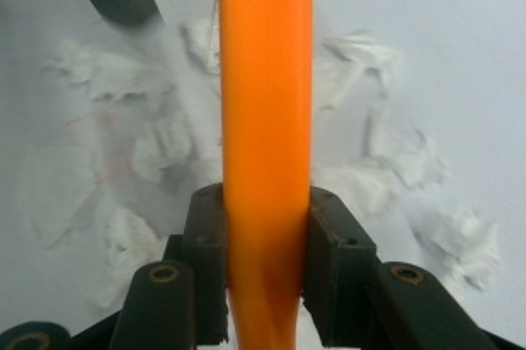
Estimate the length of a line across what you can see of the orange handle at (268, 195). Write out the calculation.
Physical span ≈ 2.0 cm
Opposite edges: (225, 195), (308, 195)
Apparent span = 308 - 225 = 83 px
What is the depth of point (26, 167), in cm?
20.4
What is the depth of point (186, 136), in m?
0.221
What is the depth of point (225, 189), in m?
0.091
